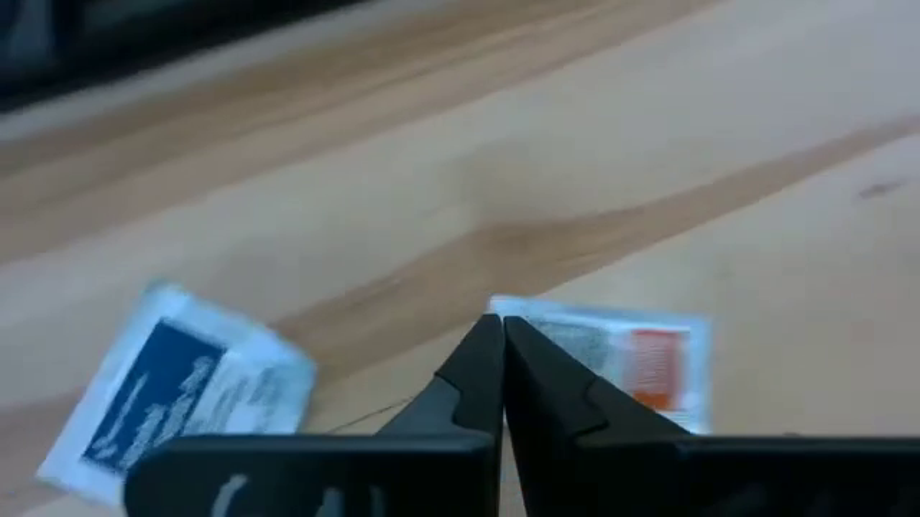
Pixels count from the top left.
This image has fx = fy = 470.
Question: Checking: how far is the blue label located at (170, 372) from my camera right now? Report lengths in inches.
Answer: Approx. 4.5 inches.

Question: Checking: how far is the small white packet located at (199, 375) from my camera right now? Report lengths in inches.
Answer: Approx. 4.5 inches.

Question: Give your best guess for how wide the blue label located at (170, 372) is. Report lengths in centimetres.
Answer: Approx. 1.8 centimetres.

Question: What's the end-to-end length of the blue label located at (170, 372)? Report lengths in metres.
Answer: Approx. 0.036 metres.

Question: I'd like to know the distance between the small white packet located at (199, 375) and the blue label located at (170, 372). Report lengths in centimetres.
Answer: Approx. 0.7 centimetres.

